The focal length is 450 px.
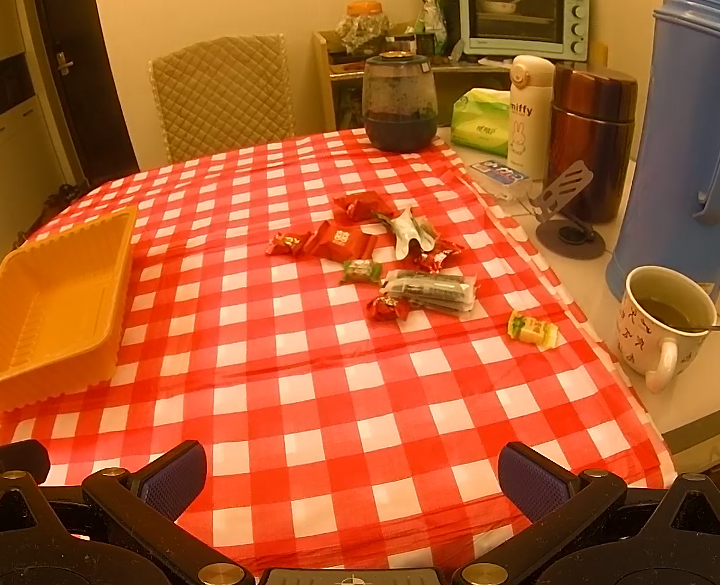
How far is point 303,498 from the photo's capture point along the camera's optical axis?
27.4 centimetres

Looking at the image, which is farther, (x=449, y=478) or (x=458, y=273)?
(x=458, y=273)

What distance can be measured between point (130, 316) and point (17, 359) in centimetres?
15.8

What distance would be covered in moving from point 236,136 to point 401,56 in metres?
0.823

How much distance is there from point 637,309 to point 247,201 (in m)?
0.522

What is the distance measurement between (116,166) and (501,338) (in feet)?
11.403

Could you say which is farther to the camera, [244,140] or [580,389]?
[244,140]

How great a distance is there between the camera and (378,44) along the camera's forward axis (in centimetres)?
124.9

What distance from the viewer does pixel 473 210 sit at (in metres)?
0.545

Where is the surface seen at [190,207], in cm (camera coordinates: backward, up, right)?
(-63.8, 13.2, -25.5)

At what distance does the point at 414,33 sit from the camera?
1.321 meters

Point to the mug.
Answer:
(660, 324)

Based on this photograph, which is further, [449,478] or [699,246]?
[699,246]

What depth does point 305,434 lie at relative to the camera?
31.5cm

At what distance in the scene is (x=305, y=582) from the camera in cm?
5.2

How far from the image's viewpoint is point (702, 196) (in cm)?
28.4

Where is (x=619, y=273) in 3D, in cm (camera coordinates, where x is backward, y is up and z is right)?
(-40.7, 2.5, 26.6)

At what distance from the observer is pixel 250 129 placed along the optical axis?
132.8cm
